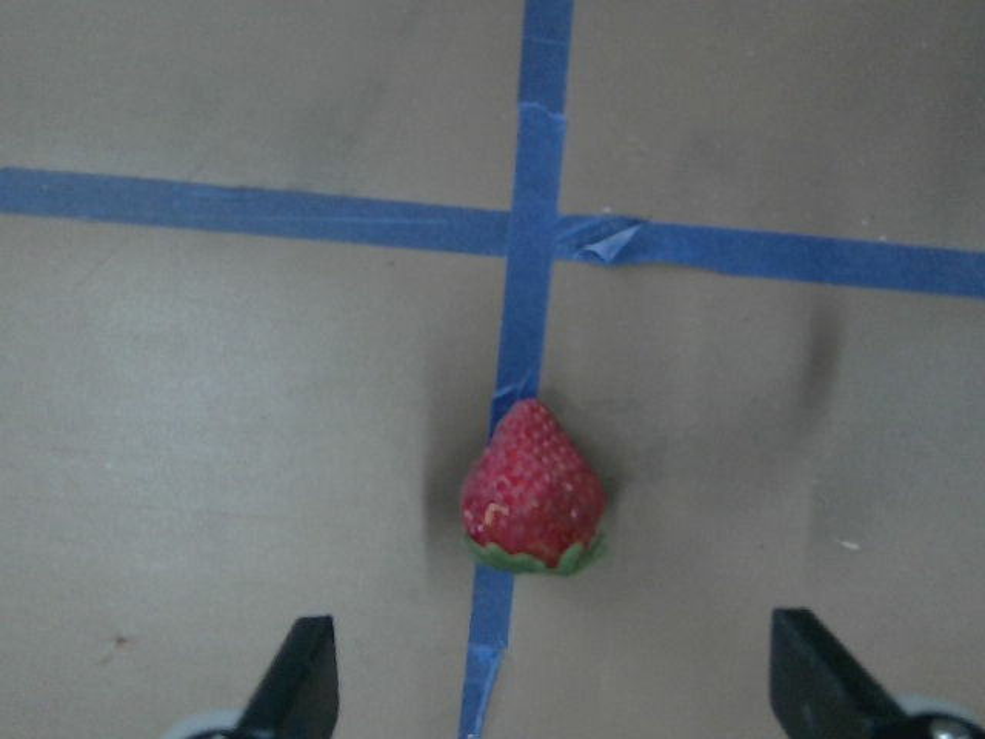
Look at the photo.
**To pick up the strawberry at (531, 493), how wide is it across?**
2.9 centimeters

